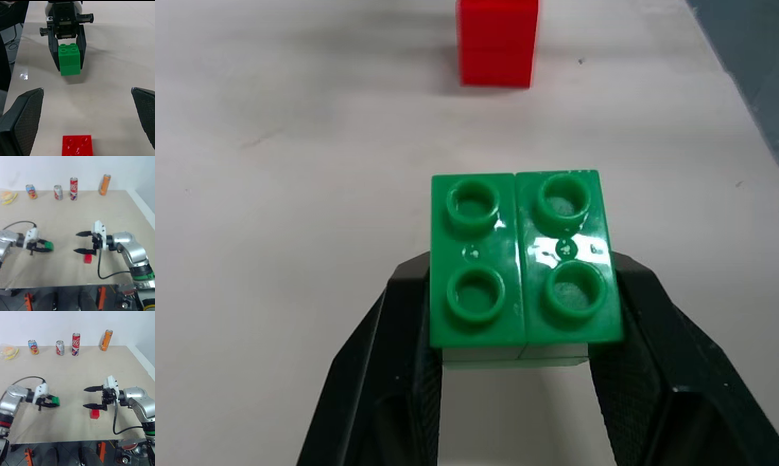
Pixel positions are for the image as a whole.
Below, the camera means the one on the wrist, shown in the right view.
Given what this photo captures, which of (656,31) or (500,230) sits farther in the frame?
(656,31)

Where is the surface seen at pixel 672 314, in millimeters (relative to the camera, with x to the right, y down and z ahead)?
(33, 13, 66)

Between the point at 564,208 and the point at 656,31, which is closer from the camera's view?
the point at 564,208

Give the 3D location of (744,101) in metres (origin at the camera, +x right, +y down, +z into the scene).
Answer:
(0.116, -0.055, 0.171)

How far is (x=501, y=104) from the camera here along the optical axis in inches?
6.77

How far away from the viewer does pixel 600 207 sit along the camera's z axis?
0.261ft

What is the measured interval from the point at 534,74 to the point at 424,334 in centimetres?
14.6

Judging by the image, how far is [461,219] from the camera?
0.246 ft

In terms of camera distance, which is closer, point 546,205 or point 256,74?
point 546,205

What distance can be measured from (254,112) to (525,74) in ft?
0.369

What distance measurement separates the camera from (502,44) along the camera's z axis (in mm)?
165

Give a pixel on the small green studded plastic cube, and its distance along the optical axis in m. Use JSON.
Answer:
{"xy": [526, 266], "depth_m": 0.075}

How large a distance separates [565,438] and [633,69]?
158 mm

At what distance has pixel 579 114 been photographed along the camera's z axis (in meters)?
0.167

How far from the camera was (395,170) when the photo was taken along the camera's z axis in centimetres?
15.3

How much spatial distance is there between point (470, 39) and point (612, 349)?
0.134 meters

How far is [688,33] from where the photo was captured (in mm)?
196

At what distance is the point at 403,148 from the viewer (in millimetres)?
160
